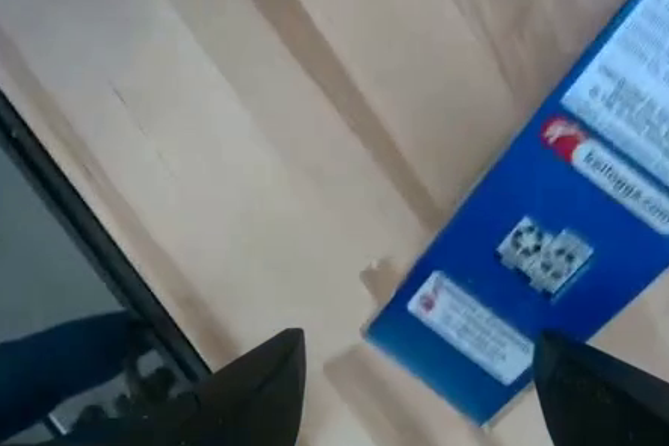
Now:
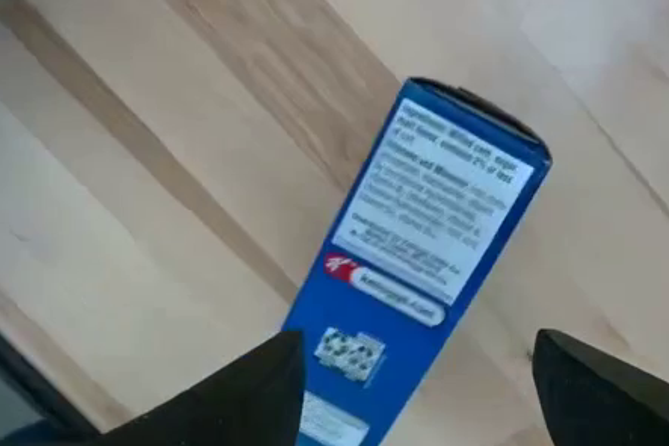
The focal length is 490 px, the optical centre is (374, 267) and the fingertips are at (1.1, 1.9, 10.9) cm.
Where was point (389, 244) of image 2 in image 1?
[638, 115]
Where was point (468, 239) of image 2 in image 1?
out of view
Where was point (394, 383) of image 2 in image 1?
[590, 304]
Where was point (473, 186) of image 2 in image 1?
out of view
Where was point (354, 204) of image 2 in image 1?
[604, 52]
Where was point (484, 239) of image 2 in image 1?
out of view
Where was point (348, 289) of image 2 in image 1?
[563, 169]
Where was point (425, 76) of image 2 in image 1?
out of view
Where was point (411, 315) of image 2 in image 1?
[640, 215]
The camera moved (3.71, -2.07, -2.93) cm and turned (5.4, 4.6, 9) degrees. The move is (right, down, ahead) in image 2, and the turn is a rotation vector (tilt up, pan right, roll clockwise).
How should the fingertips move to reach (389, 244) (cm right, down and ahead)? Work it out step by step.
Match in image 1: (638, 115)
Lens distortion: small
Corrected for the turn = (638, 115) rotated by (-5.4, -4.6, -9) degrees = (562, 135)
Shift in x = 562 − 389 = 173 px
Pixels from centre = 562 − 374 = 188 px
Depth = (focal length × move right − pixels from centre × move ahead) / shift = (490 × 3.71 − 188 × (-2.93)) / 173 = (1817.9 − (-550.84)) / 173 = 2368.74 / 173 = 13.7 cm
Right of the camera = (x − centre x) × depth / focal length = (389 − 374) × 13.7 / 490 = 0.4 cm
Down from the camera = (y − centre y) × depth / focal length = (244 − 267) × 13.7 / 490 = -0.6 cm
Offset = (right, down, depth) − fingertips = (0.4, -0.6, 13.7) − (1.1, 1.9, 10.9) = (-0.7, -2.5, 2.8) cm
Between the fingers? no
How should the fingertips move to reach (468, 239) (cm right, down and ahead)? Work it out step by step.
Match in image 1: out of view, so can't triangulate
Depth ≈ 13.2 cm
Right of the camera = (x − centre x) × depth / focal length = (468 − 374) × 13.2 / 490 = 2.5 cm
Down from the camera = (y − centre y) × depth / focal length = (239 − 267) × 13.2 / 490 = -0.8 cm
Offset = (right, down, depth) − fingertips = (2.5, -0.8, 13.2) − (1.1, 1.9, 10.9) = (1.4, -2.7, 2.3) cm
Between the fingers? no
